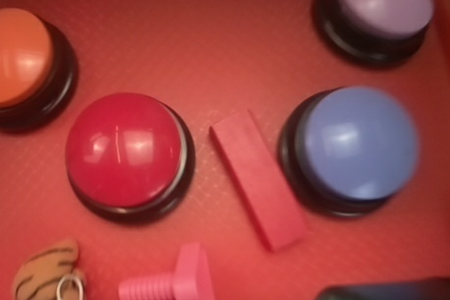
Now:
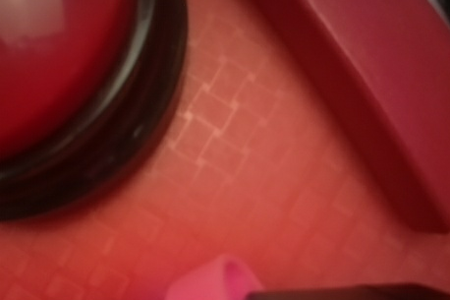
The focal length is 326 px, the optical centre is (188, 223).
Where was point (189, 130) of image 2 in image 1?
[190, 201]
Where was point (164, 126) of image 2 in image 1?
[181, 198]
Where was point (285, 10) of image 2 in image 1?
[228, 167]
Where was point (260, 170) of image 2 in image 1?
[213, 219]
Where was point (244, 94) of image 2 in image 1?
[212, 192]
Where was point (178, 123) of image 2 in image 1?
[186, 198]
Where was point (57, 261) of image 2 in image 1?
[135, 240]
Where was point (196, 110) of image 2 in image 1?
[193, 195]
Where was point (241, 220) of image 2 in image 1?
[203, 236]
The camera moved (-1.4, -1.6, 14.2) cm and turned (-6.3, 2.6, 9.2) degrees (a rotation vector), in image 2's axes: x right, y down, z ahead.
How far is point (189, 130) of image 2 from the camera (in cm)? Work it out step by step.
Same point in image 1: (190, 201)
Lens distortion: small
Without the rotation = (190, 201) rotated by (6.3, -2.6, -9.2) degrees = (169, 166)
Disparity in y = 166 - 130 = 36 px
Pixels from centre = 166 - 223 = -57 px
Depth = (focal length * move down - pixels from centre * move ahead) / disparity = (326 * (-1.6) - (-57) * 14.2) / 36 = (-521.6 - (-809.4)) / 36 = 287.8 / 36 = 8.0 cm
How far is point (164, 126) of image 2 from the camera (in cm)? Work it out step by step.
Same point in image 1: (181, 198)
Lens distortion: small
Without the rotation = (181, 198) rotated by (6.3, -2.6, -9.2) degrees = (159, 164)
Disparity in y = 164 - 126 = 38 px
Pixels from centre = 164 - 223 = -59 px
Depth = (focal length * move down - pixels from centre * move ahead) / disparity = (326 * (-1.6) - (-59) * 14.2) / 38 = (-521.6 - (-837.8)) / 38 = 316.2 / 38 = 8.3 cm
